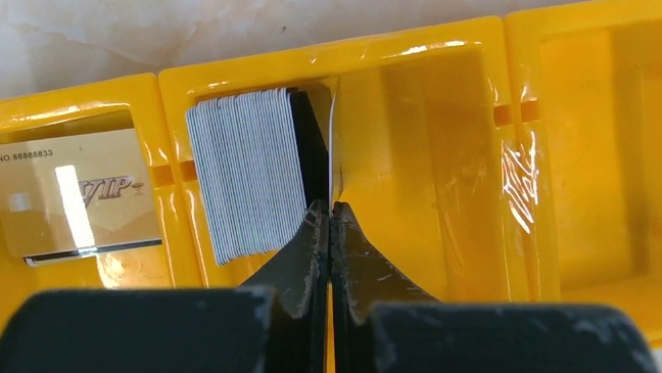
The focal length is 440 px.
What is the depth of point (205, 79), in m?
0.146
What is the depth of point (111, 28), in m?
0.215
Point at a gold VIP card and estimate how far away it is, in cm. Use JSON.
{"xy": [71, 183], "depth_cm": 20.5}
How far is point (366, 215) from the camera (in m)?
0.238
